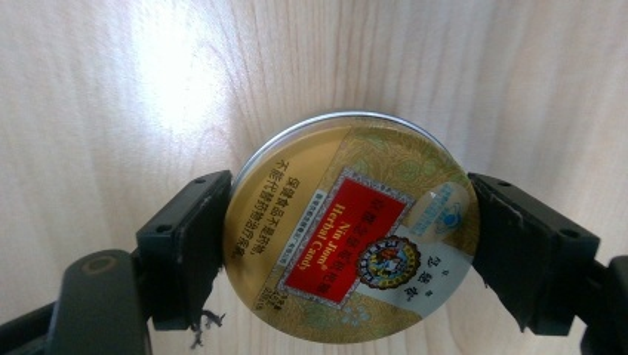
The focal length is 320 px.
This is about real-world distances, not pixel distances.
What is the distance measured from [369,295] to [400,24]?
0.090 metres

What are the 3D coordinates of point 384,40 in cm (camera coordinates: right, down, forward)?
(2.5, -4.8, 11.3)

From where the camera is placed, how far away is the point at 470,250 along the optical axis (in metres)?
0.088

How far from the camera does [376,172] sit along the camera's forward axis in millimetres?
78

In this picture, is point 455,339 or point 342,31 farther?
point 455,339

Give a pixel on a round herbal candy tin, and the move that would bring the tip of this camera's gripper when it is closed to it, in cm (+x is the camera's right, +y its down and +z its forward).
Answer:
[354,234], offset (0.2, 0.8, -2.9)

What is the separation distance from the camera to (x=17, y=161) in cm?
12.0

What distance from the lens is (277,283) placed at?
88mm

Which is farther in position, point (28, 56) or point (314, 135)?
point (28, 56)

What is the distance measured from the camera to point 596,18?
0.115 metres

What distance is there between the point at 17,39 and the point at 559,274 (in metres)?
0.168

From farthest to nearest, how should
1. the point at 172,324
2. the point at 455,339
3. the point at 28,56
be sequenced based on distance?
the point at 455,339
the point at 28,56
the point at 172,324

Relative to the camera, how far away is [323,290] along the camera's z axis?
3.49 inches

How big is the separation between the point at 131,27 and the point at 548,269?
0.447 feet

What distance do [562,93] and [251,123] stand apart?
12.0cm

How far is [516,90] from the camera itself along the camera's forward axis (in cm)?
12.2

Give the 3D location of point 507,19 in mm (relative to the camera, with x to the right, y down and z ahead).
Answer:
(69, -56, 113)

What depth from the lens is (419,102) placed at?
12.1 cm
